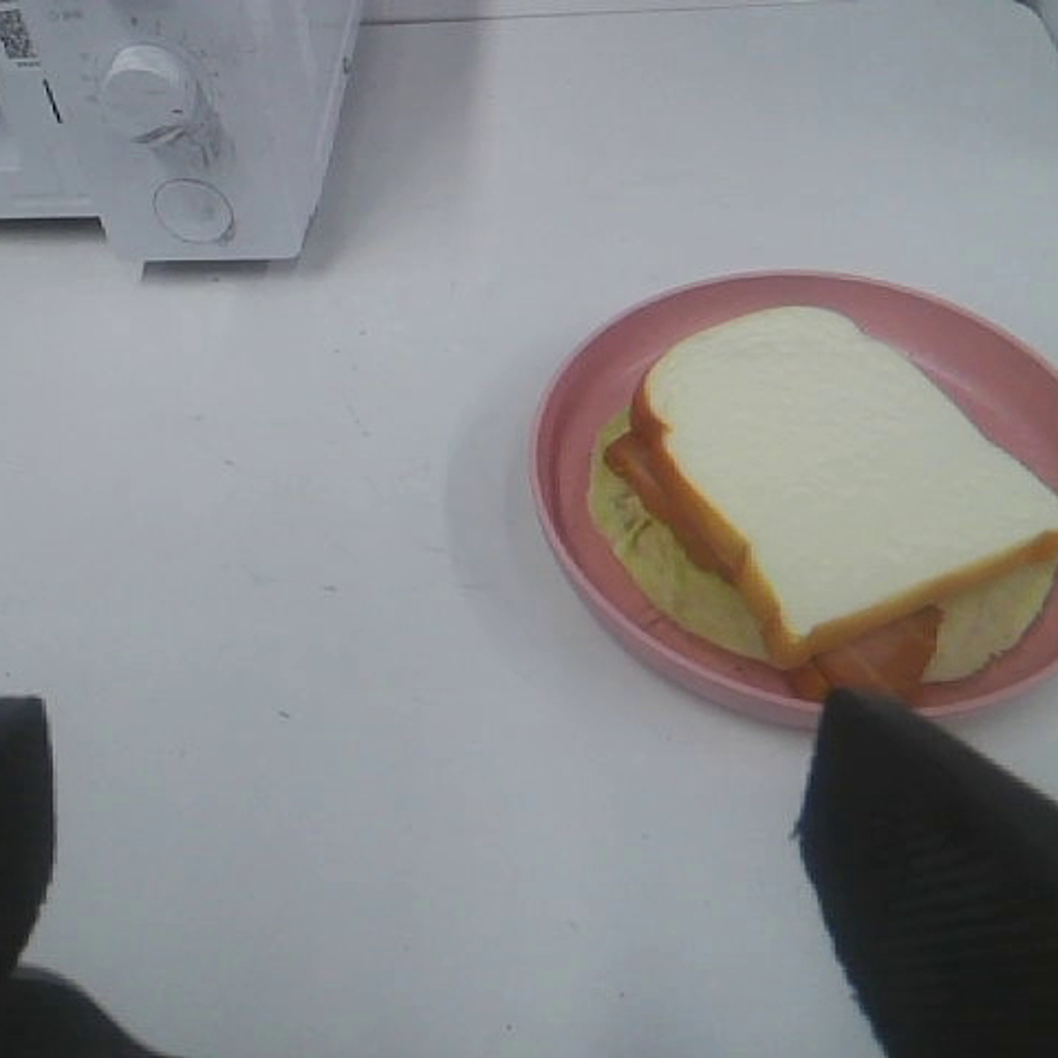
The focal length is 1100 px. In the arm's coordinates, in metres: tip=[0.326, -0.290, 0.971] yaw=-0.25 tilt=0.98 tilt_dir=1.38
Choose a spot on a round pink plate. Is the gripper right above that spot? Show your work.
Round pink plate: pixel (574, 441)
Spot straight below the gripper: below the picture
Gap right in the picture ~ 0.043 m
Gap up in the picture ~ 0.228 m
Picture right, in the arm's axes = (cos(yaw), sin(yaw)) = (cos(-0.25), sin(-0.25)) = (0.969, -0.247)
Picture up, in the arm's axes = (-sin(yaw), cos(yaw)) = (0.247, 0.969)
Move = gap right * picture right + gap up * picture up = 0.043 * (0.969, -0.247) + 0.228 * (0.247, 0.969) = (0.098, 0.210) m
Goal = tip + move = (0.326, -0.290) + (0.098, 0.210) = (0.424, -0.080) m
Length of the move = sqrt(0.098**2 + 0.210**2) = 0.232 m
Lined up (within 0.02 m)? 0.232 >= 0.02, so no
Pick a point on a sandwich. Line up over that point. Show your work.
Sandwich: pixel (838, 463)
Spot straight below the gripper: below the picture
Gap right in the picture ~ 0.127 m
Gap up in the picture ~ 0.180 m
Picture right, in the arm's axes = (cos(yaw), sin(yaw)) = (cos(-0.25), sin(-0.25)) = (0.969, -0.247)
Picture up, in the arm's axes = (-sin(yaw), cos(yaw)) = (0.247, 0.969)
Move = gap right * picture right + gap up * picture up = 0.127 * (0.969, -0.247) + 0.180 * (0.247, 0.969) = (0.168, 0.143) m
Goal = tip + move = (0.326, -0.290) + (0.168, 0.143) = (0.494, -0.147) m
Length of the move = sqrt(0.168**2 + 0.143**2) = 0.221 m
Lined up to begin with (within 0.02 m)? 0.221 >= 0.02, so no
